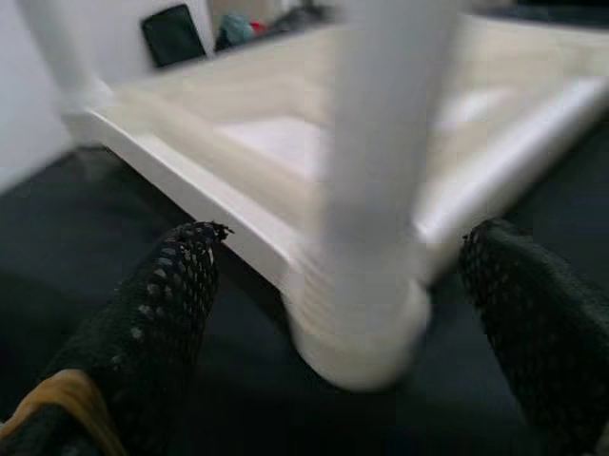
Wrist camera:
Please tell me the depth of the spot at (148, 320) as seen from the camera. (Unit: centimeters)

Close to 6.4 centimeters.

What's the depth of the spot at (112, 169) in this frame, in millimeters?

289 millimeters.

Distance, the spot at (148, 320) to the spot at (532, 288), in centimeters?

Around 6.9 centimeters.

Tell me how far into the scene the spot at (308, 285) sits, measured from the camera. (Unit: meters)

About 0.121 meters.

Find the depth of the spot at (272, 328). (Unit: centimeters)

The spot at (272, 328) sits about 17.1 centimeters away.

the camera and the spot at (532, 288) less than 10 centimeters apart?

Yes.

